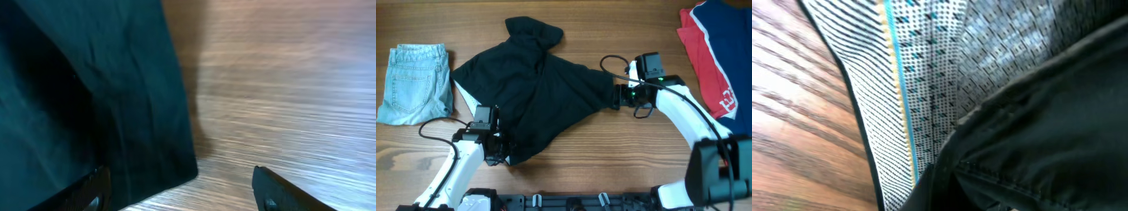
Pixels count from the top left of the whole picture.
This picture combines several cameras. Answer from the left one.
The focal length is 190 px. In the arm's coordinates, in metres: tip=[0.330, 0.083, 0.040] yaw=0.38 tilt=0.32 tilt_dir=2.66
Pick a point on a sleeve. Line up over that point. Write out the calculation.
Sleeve: pixel (138, 102)
Spot straight below the gripper: (200, 139)
Gap right in the picture ≈ -0.048 m
Gap up in the picture ≈ 0.027 m
Picture right, in the arm's axes = (cos(yaw), sin(yaw)) = (cos(0.38), sin(0.38)) = (0.929, 0.371)
Picture up, in the arm's axes = (-sin(yaw), cos(yaw)) = (-0.371, 0.929)
Move = gap right · picture right + gap up · picture up = -0.048 · (0.929, 0.371) + 0.027 · (-0.371, 0.929) = (-0.055, 0.007) m
Target = tip + move = (0.330, 0.083) + (-0.055, 0.007) = (0.275, 0.090) m
Distance to move = √((-0.055)² + 0.007²) = 0.055 m
Already lined up (within 0.02 m)? 0.055 ≥ 0.02, so no
